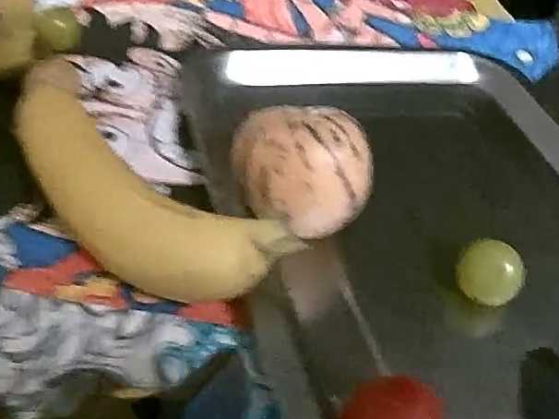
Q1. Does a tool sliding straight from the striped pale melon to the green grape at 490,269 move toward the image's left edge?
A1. no

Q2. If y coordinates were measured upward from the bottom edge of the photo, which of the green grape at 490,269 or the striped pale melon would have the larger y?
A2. the striped pale melon

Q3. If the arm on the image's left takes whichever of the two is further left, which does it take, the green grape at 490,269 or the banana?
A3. the banana

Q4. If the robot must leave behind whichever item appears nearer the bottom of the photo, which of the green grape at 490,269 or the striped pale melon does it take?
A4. the striped pale melon

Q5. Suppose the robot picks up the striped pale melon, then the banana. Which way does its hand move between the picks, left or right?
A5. left

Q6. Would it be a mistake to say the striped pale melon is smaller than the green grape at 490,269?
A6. yes

